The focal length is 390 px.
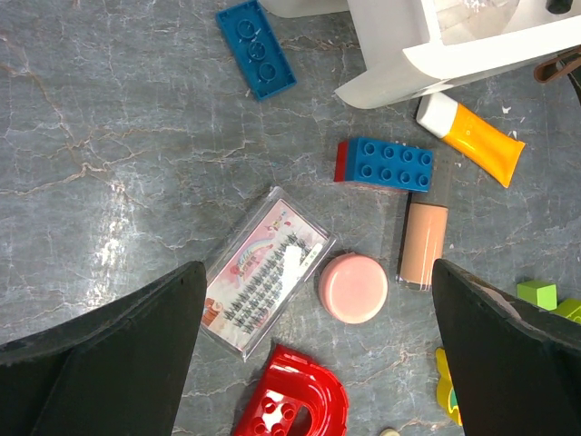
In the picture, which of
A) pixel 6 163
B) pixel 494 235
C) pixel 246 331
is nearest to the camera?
pixel 6 163

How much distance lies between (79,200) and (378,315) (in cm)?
24.1

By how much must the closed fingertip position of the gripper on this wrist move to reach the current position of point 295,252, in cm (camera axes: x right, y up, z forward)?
(-0.6, -0.7, 15.7)

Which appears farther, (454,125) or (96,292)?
(454,125)

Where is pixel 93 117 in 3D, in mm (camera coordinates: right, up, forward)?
(-128, 66, 266)

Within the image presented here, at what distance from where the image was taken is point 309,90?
30.4cm

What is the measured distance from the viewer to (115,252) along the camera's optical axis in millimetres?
274

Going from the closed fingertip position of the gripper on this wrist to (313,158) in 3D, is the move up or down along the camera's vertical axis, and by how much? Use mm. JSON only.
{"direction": "up", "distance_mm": 66}

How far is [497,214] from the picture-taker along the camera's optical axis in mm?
360

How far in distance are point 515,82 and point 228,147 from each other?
28.0 cm

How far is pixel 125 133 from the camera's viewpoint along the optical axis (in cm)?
27.2

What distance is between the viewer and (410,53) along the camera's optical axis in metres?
0.163

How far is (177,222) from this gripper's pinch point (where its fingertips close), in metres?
0.162

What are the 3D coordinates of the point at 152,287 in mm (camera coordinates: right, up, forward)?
(-39, -20, 115)

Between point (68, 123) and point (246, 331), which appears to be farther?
point (246, 331)

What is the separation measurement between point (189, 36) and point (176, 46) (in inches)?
0.45

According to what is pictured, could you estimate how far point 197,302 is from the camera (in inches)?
5.52

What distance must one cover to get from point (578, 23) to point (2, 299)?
14.30 inches

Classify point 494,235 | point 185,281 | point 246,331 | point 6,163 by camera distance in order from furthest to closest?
point 494,235 → point 246,331 → point 6,163 → point 185,281

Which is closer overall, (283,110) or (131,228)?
(131,228)

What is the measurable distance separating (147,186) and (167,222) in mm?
28

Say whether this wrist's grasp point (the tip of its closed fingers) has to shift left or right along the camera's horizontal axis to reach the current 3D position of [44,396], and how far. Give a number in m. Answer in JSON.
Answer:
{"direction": "left", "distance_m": 0.049}

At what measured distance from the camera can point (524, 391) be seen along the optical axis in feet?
0.257

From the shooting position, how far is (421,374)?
13.62 inches

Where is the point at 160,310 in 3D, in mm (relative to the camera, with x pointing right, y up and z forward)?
(-35, -25, 108)

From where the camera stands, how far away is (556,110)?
37.4 centimetres

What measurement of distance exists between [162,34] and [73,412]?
0.262 metres
